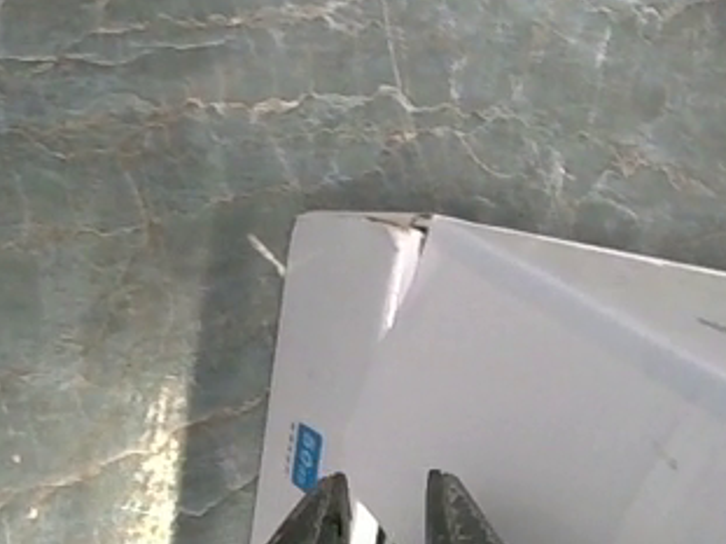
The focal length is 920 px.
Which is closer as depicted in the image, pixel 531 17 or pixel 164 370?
pixel 164 370

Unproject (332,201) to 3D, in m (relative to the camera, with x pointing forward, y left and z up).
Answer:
(0.251, 0.008, 0.018)

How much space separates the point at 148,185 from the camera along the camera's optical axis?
0.23 m

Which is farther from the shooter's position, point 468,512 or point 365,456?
point 365,456

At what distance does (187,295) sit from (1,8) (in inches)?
3.01

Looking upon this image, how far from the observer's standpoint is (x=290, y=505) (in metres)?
0.22

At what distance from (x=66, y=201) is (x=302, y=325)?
6.3 centimetres

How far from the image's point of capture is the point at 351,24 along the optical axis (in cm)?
24.9

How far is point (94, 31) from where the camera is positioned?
21.9cm

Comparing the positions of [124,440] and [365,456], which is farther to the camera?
[124,440]

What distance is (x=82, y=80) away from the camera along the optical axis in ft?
0.72

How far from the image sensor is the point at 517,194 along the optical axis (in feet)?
0.92

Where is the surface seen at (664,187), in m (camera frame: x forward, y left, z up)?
(0.307, -0.101, 0.028)

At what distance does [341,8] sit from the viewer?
9.75 inches

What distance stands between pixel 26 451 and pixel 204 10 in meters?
0.12

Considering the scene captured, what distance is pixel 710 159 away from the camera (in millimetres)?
317

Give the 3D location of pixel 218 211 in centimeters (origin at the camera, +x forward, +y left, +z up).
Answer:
(23.6, 3.6, 1.5)

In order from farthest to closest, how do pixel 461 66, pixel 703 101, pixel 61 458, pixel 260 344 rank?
pixel 703 101, pixel 461 66, pixel 260 344, pixel 61 458

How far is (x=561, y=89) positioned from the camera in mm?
284

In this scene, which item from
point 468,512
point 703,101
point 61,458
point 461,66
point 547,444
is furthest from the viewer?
point 703,101

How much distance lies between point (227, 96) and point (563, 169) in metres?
0.11

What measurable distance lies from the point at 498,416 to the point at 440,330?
26 mm

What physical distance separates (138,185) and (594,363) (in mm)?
124
